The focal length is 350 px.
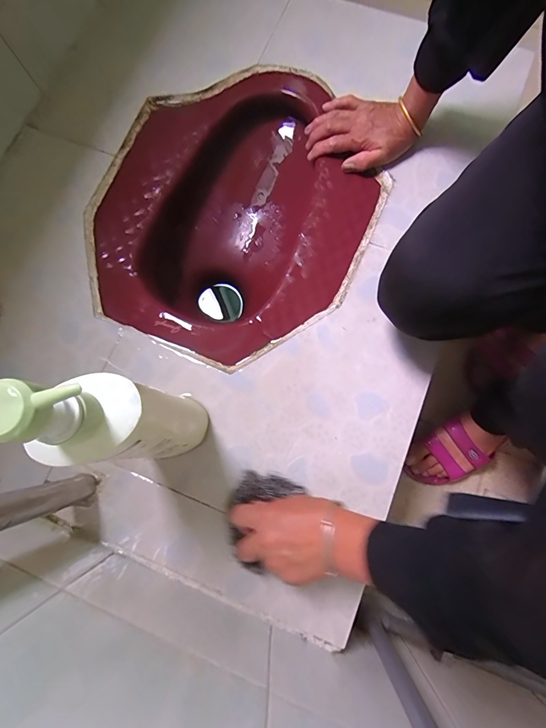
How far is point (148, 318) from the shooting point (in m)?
0.476

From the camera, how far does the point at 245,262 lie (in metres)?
0.609

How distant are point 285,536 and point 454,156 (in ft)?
1.833

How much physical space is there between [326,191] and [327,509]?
17.04 inches

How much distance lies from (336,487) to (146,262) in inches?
16.60

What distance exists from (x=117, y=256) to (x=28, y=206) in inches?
6.71

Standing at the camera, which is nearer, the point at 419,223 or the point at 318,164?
the point at 419,223

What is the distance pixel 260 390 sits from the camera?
447mm

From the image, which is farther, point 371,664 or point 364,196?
point 364,196

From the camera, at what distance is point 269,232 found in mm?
593

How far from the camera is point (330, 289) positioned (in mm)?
479

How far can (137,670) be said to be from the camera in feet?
0.834

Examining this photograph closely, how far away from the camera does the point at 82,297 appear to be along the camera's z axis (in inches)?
19.13

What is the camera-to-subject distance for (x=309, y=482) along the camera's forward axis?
42.1 cm

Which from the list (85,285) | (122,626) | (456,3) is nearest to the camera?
(122,626)

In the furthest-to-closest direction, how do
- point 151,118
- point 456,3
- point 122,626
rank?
point 151,118 → point 456,3 → point 122,626

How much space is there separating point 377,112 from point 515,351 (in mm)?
429

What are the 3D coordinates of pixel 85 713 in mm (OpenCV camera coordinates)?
(-114, 211, 209)

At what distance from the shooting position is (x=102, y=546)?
0.406 metres

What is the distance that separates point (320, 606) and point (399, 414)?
0.242m

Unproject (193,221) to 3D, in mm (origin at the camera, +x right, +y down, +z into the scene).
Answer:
(-134, -240, 584)

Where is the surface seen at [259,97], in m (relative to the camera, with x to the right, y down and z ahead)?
(-0.022, -0.439, 0.572)

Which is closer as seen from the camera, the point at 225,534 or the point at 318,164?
the point at 225,534
